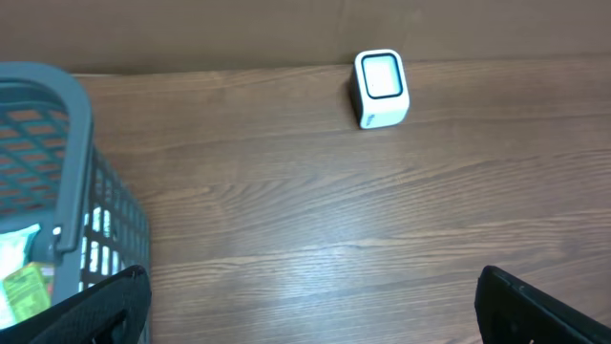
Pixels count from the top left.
Q1. Along the gripper's pointing direction, would the grey basket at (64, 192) lie beyond a 2.2 inches advance?
A1. yes

Q2. How far must I translate sideways so my jaws align with the grey basket (inches)? No need to be exact.
A2. 7 to the left

